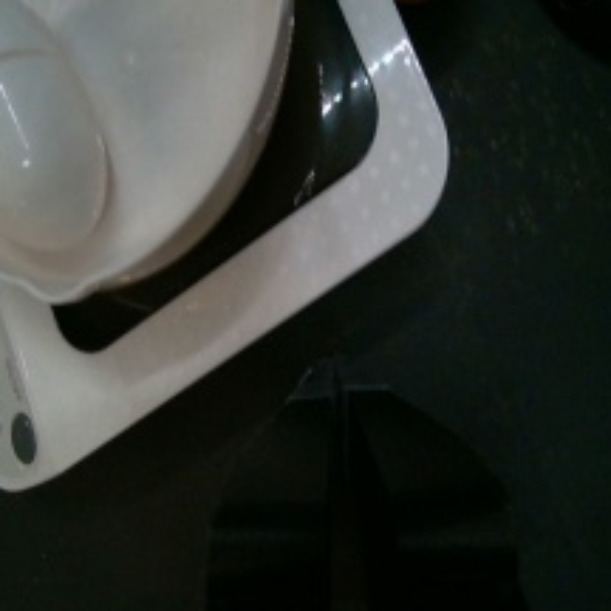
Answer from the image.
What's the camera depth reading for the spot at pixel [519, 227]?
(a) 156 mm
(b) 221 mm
a
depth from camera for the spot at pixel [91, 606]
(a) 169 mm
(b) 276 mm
a
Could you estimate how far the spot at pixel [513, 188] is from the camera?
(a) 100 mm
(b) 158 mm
b
